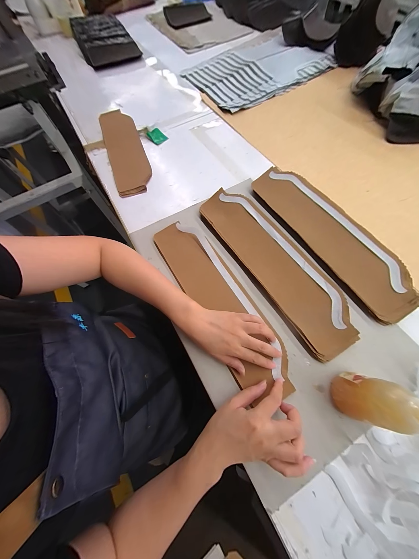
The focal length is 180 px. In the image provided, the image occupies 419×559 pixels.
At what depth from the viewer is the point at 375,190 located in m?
0.470

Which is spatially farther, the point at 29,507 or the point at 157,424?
the point at 157,424

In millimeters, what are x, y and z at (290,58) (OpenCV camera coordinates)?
(317, -860, 703)

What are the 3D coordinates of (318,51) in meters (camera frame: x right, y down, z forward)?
(0.431, -0.901, 0.714)

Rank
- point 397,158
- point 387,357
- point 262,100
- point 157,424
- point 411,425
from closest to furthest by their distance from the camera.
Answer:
point 411,425 → point 387,357 → point 157,424 → point 397,158 → point 262,100

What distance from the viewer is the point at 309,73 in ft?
2.259

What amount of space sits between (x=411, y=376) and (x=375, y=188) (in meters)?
0.442

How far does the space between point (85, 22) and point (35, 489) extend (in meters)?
1.474

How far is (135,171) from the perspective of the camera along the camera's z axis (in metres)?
0.520

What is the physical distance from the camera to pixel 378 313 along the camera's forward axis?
13.26 inches

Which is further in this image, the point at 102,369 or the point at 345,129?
the point at 345,129

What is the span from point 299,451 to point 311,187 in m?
0.513

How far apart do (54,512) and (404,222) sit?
0.734 m

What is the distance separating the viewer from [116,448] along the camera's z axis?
0.810ft

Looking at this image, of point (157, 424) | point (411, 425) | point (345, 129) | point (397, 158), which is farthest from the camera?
point (345, 129)

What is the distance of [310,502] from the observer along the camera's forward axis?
25.4cm

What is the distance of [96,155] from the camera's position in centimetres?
55.3

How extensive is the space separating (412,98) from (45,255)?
935 millimetres

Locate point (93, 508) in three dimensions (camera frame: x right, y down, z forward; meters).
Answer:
(-0.167, 0.329, 0.259)

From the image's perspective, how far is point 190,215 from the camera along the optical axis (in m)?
0.466

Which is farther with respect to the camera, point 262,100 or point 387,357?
point 262,100

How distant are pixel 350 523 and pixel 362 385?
0.593 feet

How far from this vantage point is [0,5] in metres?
1.344
